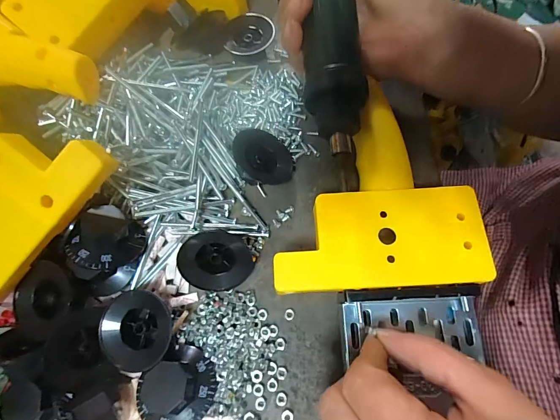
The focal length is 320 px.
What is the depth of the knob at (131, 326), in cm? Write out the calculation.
Opposite edges: (135, 290), (135, 374)
Actual span ≈ 5.5 cm
Apparent span = 374 − 290 = 84 px
Depth = focal length × actual span / apparent span = 320 × 5.5 / 84 = 21.0 cm
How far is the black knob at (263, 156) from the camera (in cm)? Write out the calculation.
Opposite edges: (233, 157), (292, 157)
Actual span ≈ 4.5 cm
Apparent span = 292 − 233 = 59 px
Depth = focal length × actual span / apparent span = 320 × 4.5 / 59 = 24.4 cm
